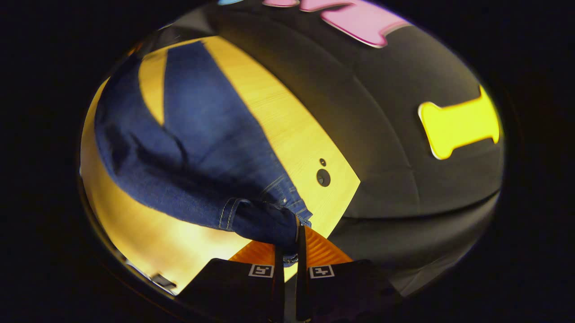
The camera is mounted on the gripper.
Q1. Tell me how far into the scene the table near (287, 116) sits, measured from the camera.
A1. 0.40 meters.

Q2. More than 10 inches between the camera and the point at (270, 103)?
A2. Yes.

